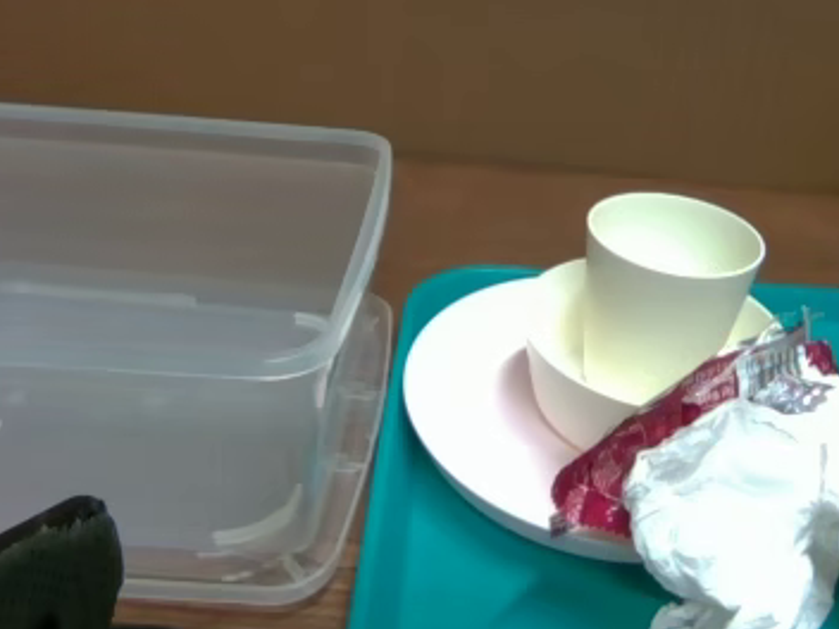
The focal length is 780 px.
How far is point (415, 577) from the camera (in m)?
0.281
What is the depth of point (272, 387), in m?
0.235
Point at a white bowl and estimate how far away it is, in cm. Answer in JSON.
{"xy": [587, 410], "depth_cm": 31.2}
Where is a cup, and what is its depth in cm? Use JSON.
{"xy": [656, 322], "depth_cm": 31.0}
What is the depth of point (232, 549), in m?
0.282
